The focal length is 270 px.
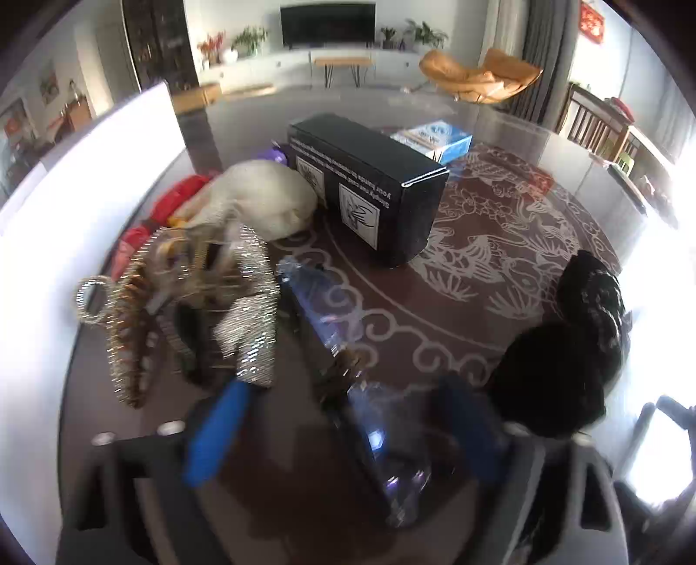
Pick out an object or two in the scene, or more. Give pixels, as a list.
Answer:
- blue-and-white carton (435, 139)
- patterned table (479, 270)
- black box (370, 191)
- clear plastic packet (322, 313)
- pale cloth pouch (266, 196)
- white wall panel (87, 183)

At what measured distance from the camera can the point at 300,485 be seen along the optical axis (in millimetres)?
115

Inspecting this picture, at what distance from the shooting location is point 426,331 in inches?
6.30

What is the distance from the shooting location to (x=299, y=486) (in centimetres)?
11.4

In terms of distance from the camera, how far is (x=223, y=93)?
2.09 m

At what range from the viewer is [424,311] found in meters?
0.17

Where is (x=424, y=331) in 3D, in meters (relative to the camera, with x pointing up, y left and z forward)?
(-0.021, -0.051, 0.160)

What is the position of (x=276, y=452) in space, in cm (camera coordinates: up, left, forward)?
(-8.5, 3.7, 12.4)

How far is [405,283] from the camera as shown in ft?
0.58

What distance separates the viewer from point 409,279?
180mm

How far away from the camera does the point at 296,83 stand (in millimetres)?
2127
